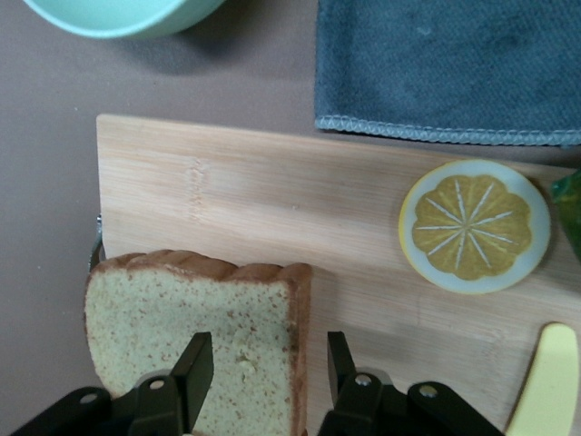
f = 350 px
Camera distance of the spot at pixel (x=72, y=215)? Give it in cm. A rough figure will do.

approx. 24cm

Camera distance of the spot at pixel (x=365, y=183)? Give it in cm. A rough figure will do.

approx. 16cm

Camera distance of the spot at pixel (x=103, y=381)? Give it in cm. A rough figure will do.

approx. 23cm

